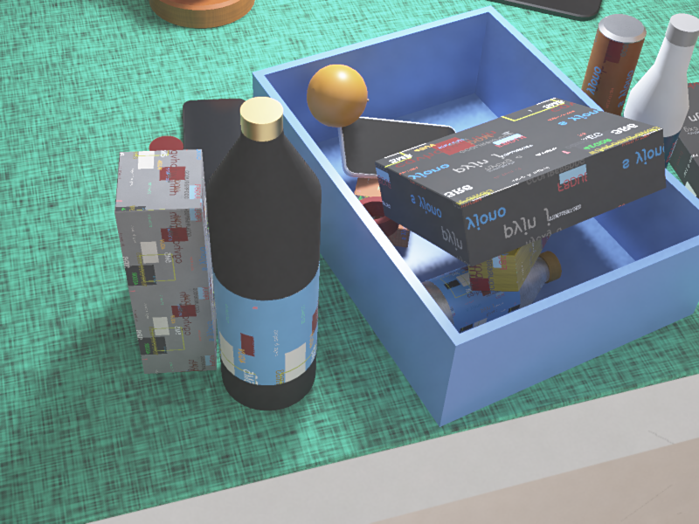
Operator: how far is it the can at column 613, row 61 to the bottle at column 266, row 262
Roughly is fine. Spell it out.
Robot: Fifty-five centimetres.
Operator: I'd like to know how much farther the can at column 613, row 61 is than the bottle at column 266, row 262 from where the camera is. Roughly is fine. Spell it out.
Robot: Thirty-six centimetres.
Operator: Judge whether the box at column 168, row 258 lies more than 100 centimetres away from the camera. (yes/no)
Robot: No.
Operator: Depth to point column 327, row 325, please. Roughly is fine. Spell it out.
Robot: Ninety-seven centimetres.
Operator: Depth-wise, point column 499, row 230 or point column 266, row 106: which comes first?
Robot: Point column 266, row 106.
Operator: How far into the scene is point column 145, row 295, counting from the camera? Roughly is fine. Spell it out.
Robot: Eighty-four centimetres.
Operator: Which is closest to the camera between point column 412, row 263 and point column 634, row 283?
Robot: Point column 634, row 283.
